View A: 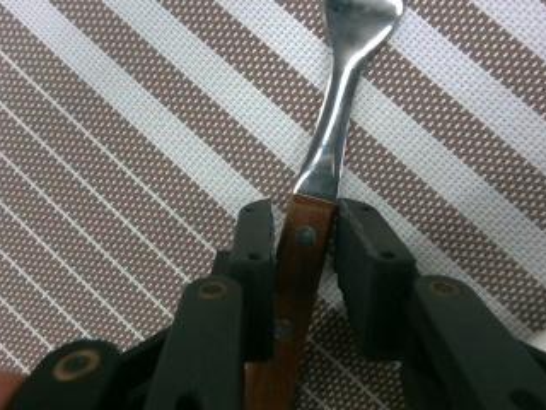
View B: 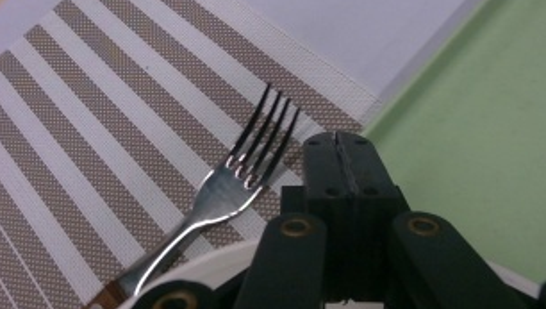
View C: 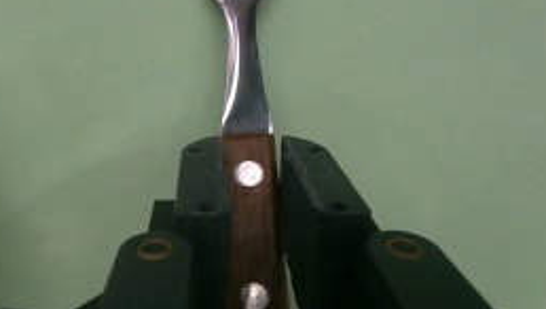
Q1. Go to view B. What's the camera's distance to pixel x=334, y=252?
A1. About 78 mm

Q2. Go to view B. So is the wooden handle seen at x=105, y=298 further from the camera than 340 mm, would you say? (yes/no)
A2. No

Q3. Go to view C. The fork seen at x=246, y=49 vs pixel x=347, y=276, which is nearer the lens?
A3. Pixel x=347, y=276

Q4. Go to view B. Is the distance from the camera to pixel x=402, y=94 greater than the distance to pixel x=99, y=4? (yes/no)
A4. No

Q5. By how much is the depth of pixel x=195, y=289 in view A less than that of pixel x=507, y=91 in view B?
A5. 88 mm

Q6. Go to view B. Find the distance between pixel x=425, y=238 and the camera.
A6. About 66 mm

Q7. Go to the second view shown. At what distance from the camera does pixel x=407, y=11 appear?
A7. About 174 mm

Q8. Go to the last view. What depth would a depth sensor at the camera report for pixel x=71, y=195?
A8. About 121 mm

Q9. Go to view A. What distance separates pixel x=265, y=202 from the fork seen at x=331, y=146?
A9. About 25 mm

